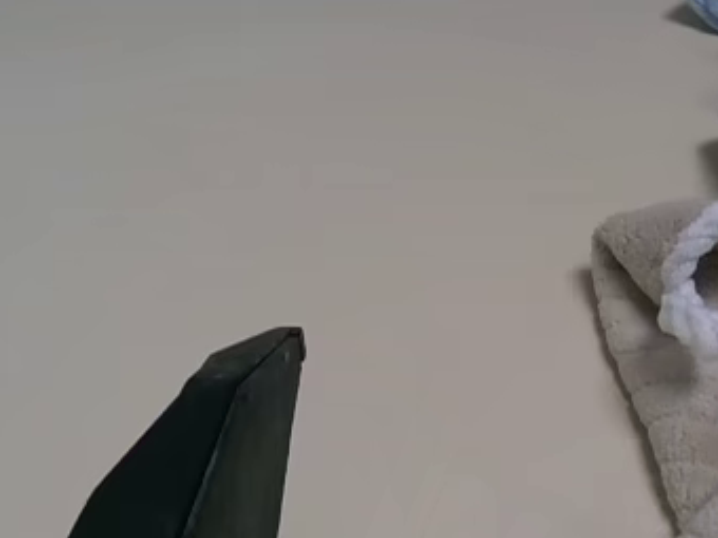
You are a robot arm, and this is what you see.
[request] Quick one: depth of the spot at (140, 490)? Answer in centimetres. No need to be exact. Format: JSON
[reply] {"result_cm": 8}
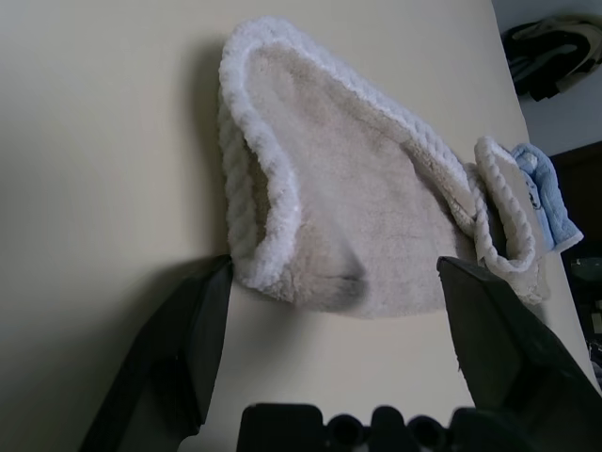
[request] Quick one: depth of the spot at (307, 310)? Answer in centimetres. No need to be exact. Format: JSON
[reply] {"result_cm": 15}
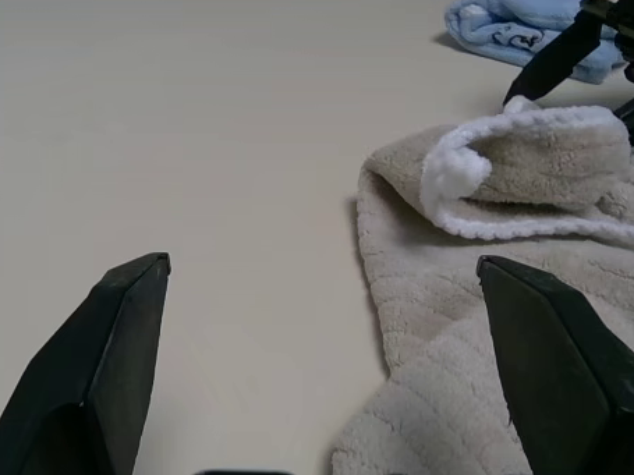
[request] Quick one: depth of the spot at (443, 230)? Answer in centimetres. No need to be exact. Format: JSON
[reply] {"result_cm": 25}
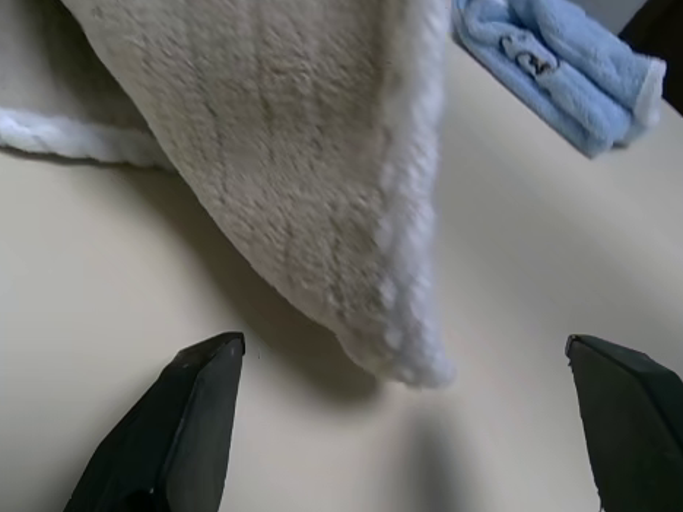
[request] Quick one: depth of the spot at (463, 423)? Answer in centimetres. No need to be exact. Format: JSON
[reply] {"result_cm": 16}
